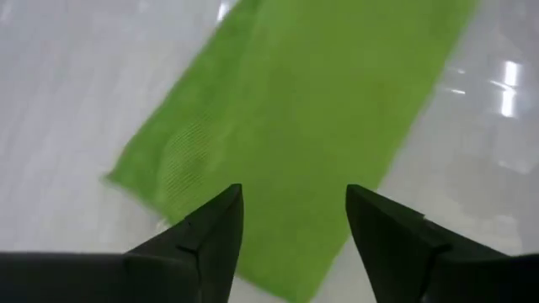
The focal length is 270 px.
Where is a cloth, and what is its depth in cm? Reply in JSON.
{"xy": [304, 109], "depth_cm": 18.1}
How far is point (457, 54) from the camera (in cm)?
20.9
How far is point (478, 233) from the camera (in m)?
0.20
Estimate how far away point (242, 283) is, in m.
0.16
